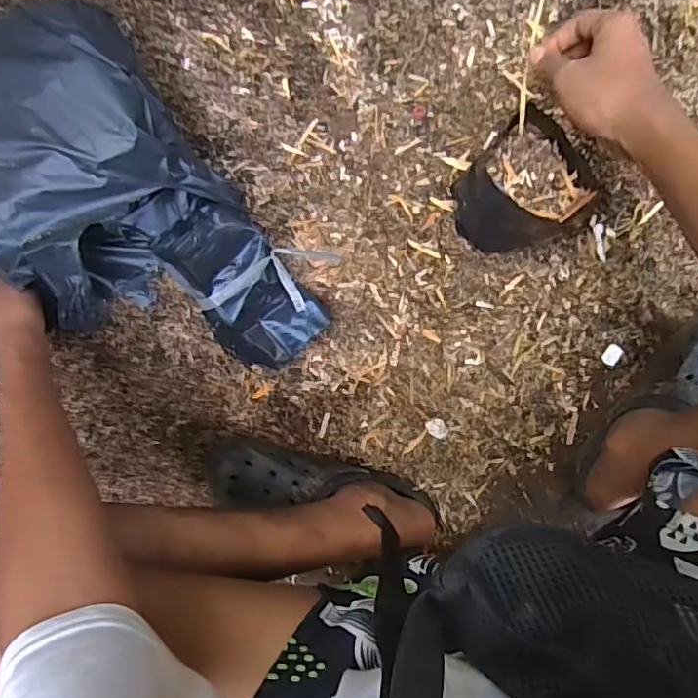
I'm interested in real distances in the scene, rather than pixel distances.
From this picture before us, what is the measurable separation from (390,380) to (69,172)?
332 mm

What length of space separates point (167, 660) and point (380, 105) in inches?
22.24

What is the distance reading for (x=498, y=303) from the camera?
548 millimetres

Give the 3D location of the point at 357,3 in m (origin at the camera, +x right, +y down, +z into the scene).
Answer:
(0.009, -0.355, 0.607)

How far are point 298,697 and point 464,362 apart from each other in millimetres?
345

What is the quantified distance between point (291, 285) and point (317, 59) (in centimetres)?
26.5

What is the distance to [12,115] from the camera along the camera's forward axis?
43.1 centimetres

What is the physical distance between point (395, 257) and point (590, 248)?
19.5 centimetres

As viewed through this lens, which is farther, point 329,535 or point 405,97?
point 405,97

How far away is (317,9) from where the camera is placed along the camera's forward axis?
61.6cm

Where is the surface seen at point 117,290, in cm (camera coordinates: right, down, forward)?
(-21.5, -5.3, 51.8)

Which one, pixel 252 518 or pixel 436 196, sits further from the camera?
pixel 436 196

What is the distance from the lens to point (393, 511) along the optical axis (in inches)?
21.09

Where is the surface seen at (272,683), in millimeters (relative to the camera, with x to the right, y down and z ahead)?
(-52, 226, 350)

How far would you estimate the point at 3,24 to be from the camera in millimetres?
412

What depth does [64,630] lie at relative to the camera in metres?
0.28

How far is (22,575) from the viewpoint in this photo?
1.012 ft

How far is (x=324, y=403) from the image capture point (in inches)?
23.41

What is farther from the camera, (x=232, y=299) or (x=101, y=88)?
(x=232, y=299)

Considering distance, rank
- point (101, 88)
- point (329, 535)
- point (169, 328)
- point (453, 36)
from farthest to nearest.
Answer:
point (453, 36), point (169, 328), point (329, 535), point (101, 88)

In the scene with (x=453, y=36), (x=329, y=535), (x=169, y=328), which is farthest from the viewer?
(x=453, y=36)

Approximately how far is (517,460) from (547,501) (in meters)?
0.06

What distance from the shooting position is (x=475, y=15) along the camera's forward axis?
0.60 metres
